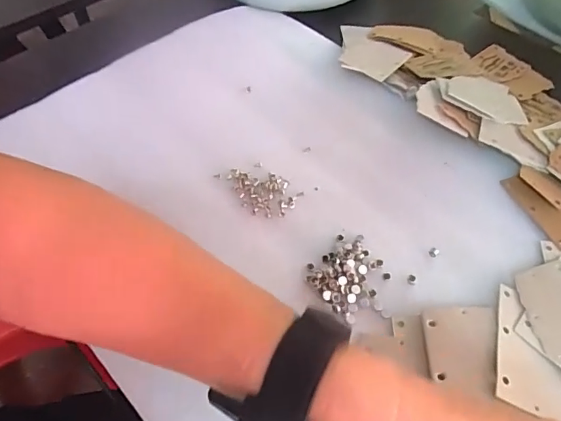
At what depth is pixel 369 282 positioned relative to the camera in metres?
0.343

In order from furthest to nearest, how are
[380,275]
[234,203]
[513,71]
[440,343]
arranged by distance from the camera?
[513,71], [234,203], [380,275], [440,343]

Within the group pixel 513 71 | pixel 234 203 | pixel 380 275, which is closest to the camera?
pixel 380 275

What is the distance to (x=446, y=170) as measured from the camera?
16.03 inches

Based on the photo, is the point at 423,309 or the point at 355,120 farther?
the point at 355,120

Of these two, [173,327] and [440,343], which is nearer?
[173,327]

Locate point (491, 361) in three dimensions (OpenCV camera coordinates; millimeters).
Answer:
(135, 97, 290)

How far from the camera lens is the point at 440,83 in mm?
448

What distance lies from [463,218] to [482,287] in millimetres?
66

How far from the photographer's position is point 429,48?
51.1 centimetres

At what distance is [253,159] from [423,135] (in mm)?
157

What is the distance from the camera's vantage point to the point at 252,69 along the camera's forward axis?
487 mm

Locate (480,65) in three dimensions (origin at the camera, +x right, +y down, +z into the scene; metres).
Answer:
(0.217, -0.157, 0.496)

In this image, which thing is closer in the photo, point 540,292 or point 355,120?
point 540,292

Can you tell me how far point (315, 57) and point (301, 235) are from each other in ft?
0.733

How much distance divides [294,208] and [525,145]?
0.216 meters

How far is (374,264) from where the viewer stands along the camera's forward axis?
35.1 centimetres

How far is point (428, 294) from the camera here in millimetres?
334

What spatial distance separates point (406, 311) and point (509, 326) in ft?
0.227

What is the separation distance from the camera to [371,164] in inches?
16.28

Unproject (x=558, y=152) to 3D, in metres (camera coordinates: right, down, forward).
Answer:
(0.245, -0.051, 0.397)

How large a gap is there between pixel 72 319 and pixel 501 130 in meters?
0.373

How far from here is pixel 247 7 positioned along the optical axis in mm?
575
